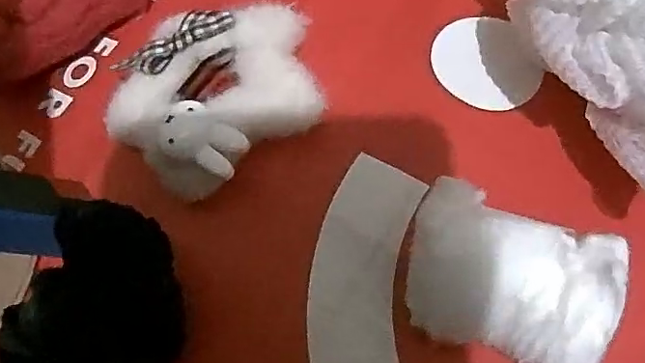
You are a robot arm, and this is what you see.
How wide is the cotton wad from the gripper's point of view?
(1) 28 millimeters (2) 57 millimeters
1
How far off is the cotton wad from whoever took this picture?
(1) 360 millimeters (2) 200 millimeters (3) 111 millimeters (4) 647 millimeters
3
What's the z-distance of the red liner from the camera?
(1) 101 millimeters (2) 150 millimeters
2
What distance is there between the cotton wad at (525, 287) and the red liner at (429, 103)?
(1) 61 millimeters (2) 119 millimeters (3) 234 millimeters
1
